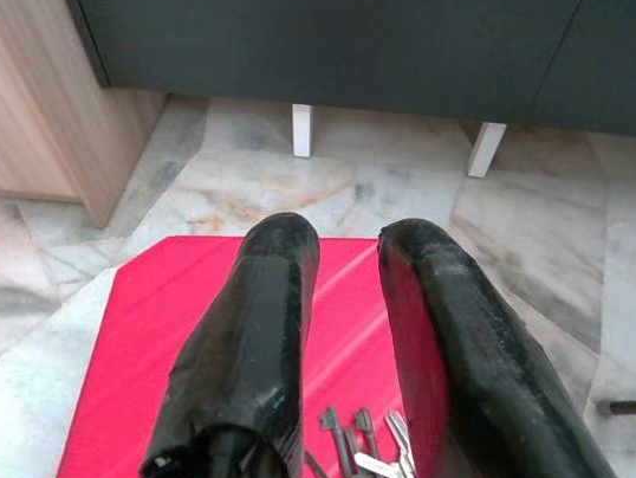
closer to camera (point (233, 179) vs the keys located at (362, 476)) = keys located at (362, 476)
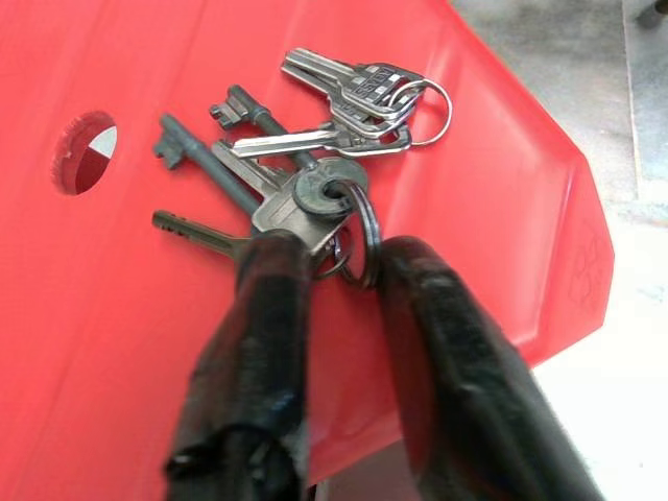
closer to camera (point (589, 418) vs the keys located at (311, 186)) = keys located at (311, 186)
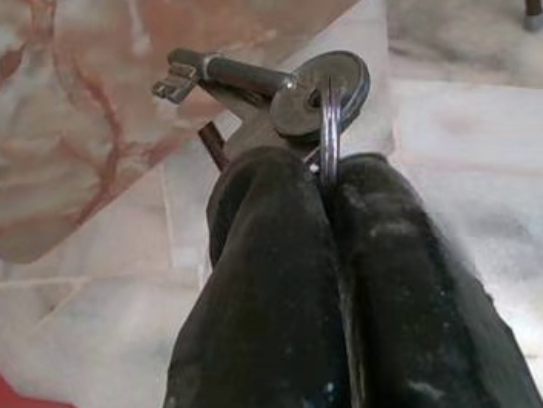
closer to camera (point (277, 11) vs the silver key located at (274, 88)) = silver key located at (274, 88)
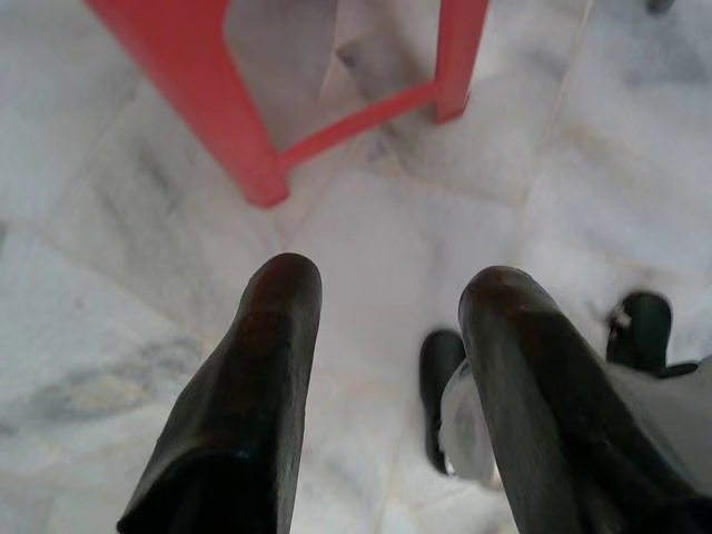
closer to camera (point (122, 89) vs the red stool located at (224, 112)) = red stool located at (224, 112)
